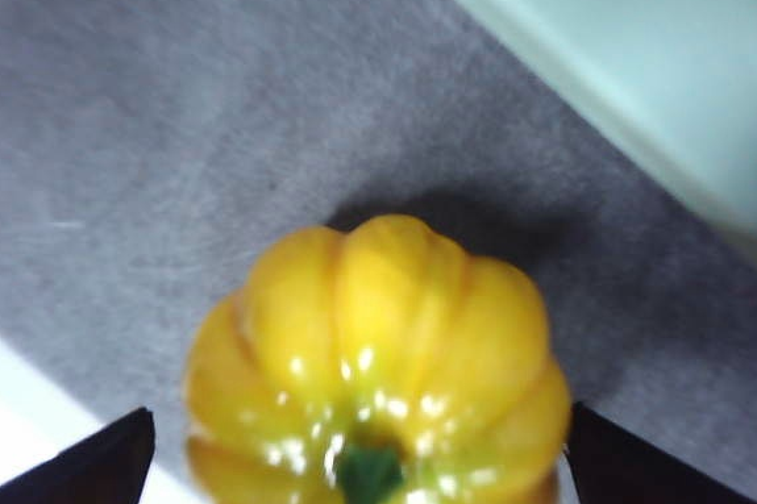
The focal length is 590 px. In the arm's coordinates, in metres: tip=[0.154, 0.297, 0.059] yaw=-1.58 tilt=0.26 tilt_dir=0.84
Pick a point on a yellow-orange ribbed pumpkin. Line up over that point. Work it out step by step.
Yellow-orange ribbed pumpkin: pixel (375, 391)
Going straight down, the gripper lands at: (364, 426)
Gap right in the image ≈ 0.005 m
Gap up in the image ≈ 0.014 m
Image right, in the arm's axes = (cos(yaw), sin(yaw)) = (cos(-1.58), sin(-1.58)) = (-0.009, -1.000)
Image up, in the arm's axes = (-sin(yaw), cos(yaw)) = (1.000, -0.009)
Move = gap right * image right + gap up * image up = 0.005 * (-0.009, -1.000) + 0.014 * (1.000, -0.009) = (0.014, -0.005) m
Goal = tip + move = (0.154, 0.297) + (0.014, -0.005) = (0.168, 0.292) m
Length of the move = sqrt(0.014^2 + (-0.005)^2) = 0.015 m
Lined up before moving (within 0.02 m)? 0.015 < 0.02, so yes
